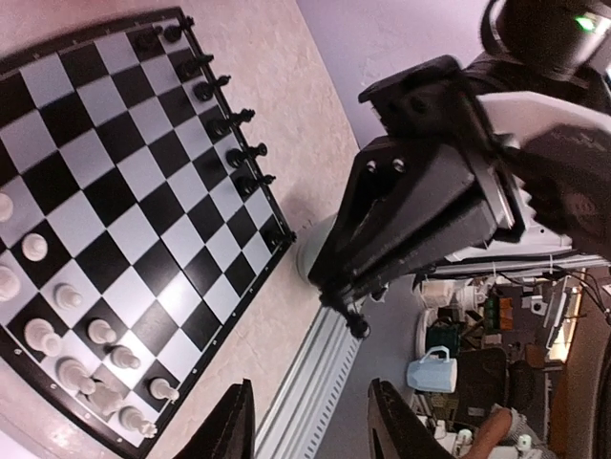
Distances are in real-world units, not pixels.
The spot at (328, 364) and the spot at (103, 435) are 325mm apart.
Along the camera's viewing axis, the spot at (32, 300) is 150mm out.
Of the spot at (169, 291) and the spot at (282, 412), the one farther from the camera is the spot at (282, 412).
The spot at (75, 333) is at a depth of 171mm.
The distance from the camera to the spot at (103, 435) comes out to 170mm.
